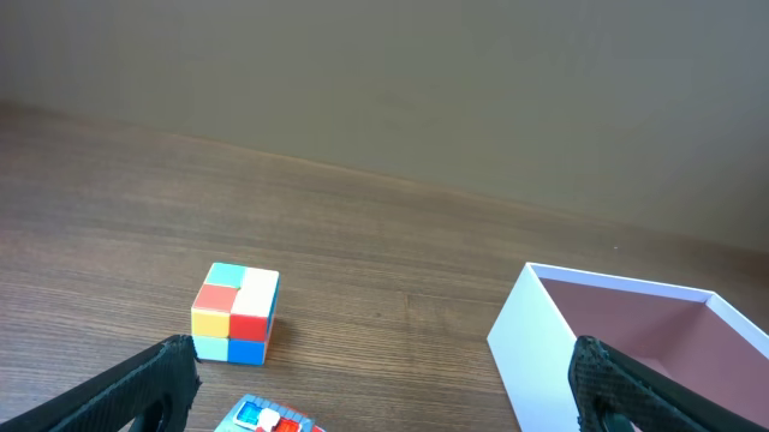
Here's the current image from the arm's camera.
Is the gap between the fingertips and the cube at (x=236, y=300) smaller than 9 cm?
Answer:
no
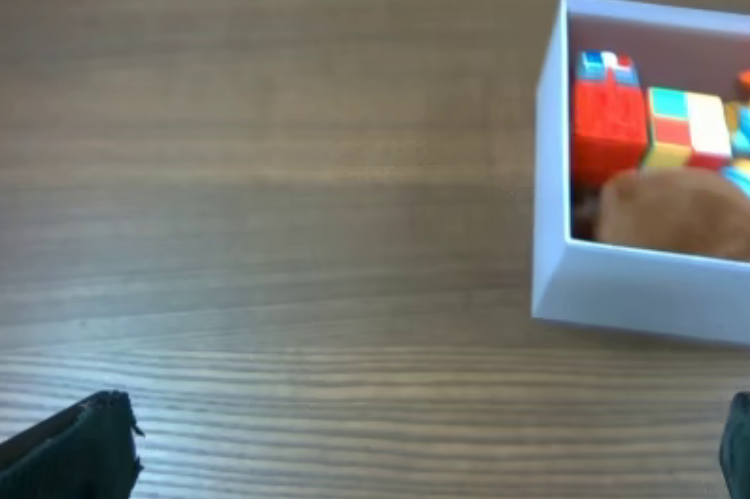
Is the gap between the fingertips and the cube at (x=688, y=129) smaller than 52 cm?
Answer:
yes
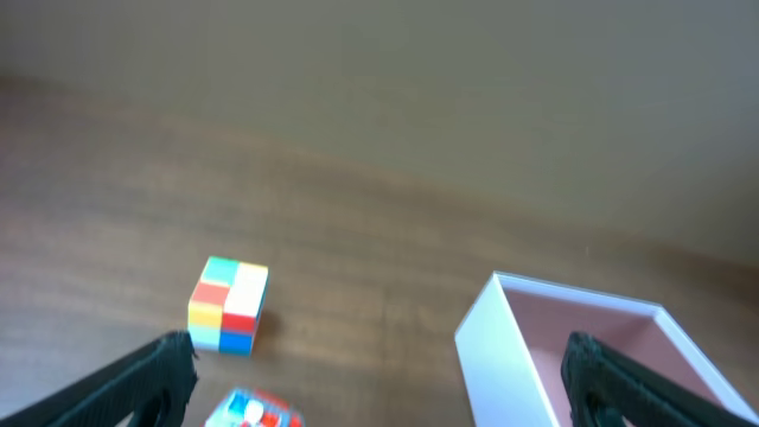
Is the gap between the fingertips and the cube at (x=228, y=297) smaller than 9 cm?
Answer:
no
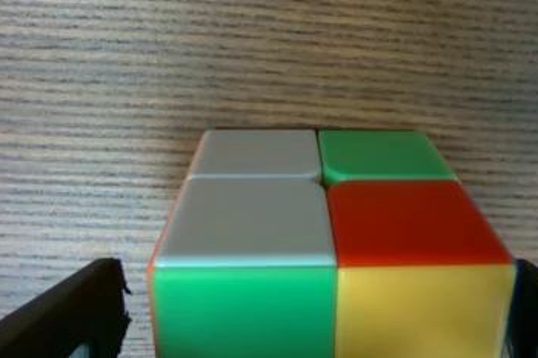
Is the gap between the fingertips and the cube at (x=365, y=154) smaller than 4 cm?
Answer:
yes
